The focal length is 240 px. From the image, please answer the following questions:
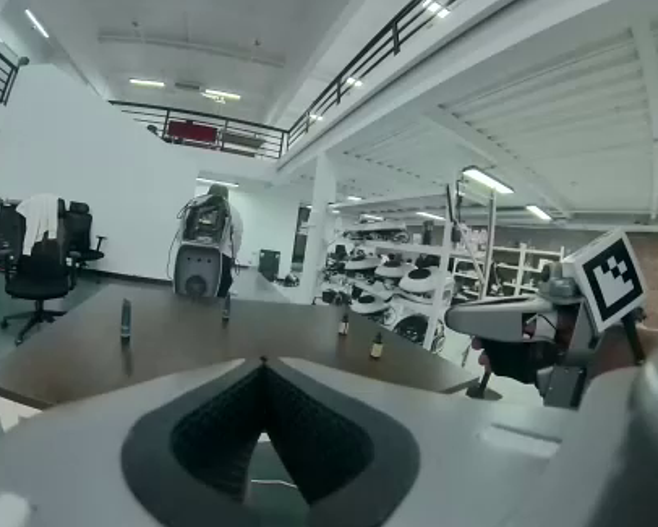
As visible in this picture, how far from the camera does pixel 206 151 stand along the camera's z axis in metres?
4.503

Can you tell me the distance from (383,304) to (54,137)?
5215 millimetres

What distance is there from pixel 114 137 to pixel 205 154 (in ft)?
6.947

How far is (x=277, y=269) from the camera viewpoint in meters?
6.630

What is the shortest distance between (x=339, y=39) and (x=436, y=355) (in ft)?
17.409

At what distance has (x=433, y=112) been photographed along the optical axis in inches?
86.09

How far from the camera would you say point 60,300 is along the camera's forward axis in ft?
5.371

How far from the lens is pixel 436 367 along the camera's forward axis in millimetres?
757

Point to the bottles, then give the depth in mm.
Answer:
[127, 318], 466 mm

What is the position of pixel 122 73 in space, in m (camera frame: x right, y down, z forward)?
(-6.039, -5.970, 4.491)

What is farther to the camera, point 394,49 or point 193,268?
point 394,49

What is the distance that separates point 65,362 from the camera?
292 mm

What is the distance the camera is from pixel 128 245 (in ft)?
9.565

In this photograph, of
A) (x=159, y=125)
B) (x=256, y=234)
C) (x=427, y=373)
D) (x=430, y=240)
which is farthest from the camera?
(x=256, y=234)

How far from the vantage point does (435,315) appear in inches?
65.89

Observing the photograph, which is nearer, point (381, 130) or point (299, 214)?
point (381, 130)

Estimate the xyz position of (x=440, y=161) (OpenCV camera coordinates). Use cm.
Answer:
(180.0, -154.6, 369.1)

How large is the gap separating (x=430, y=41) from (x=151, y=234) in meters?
4.101
